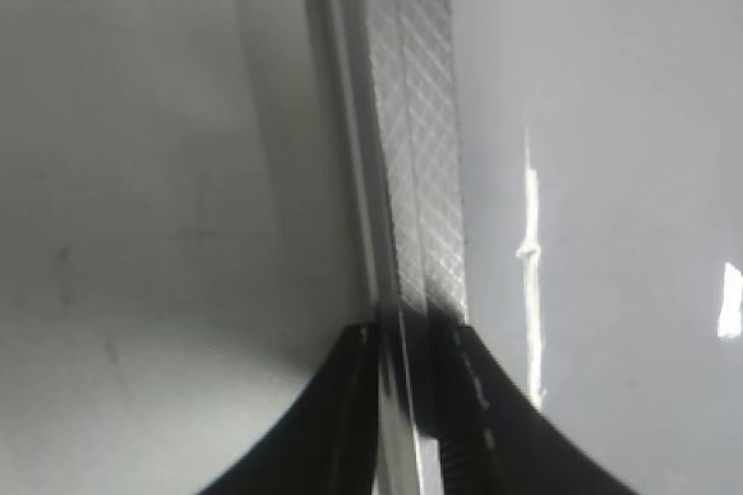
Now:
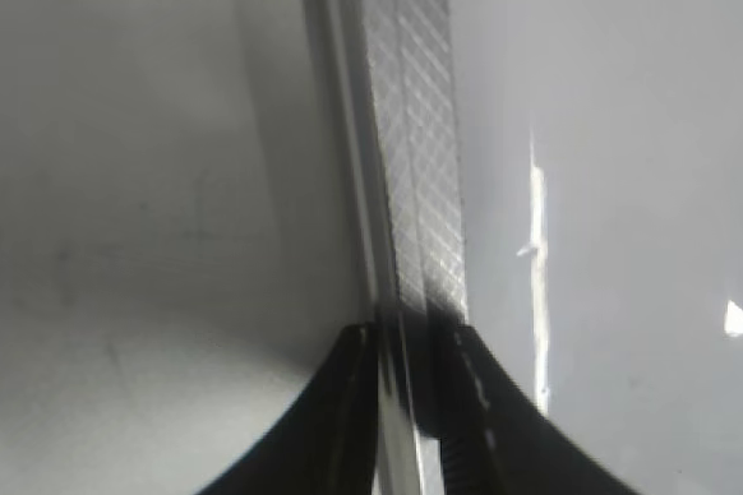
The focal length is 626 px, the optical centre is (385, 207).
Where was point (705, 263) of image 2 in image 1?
[700, 263]
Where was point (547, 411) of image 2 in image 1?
[544, 412]
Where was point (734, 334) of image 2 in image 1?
[730, 336]
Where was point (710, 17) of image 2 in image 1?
[705, 19]
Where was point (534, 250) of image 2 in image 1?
[531, 251]
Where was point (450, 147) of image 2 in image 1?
[448, 147]
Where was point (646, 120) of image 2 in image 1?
[642, 121]
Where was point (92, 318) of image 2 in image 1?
[91, 318]
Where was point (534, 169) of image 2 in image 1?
[529, 171]
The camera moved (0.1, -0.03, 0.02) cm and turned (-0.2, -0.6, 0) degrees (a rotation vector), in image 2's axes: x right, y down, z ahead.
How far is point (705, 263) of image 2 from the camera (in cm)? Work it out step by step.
Same point in image 1: (700, 263)
Lens distortion: small
Without the rotation = (700, 263) rotated by (0.2, 0.6, 0) degrees = (708, 261)
Shift in x = 708 − 705 = 3 px, too small to triangulate
Depth by eye ≈ 15.2 cm
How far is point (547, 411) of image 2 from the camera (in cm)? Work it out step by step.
Same point in image 1: (544, 412)
Lens distortion: small
Without the rotation = (544, 412) rotated by (0.2, 0.6, 0) degrees = (551, 410)
Shift in x = 551 − 547 = 4 px, too small to triangulate
Depth by eye ≈ 14.8 cm
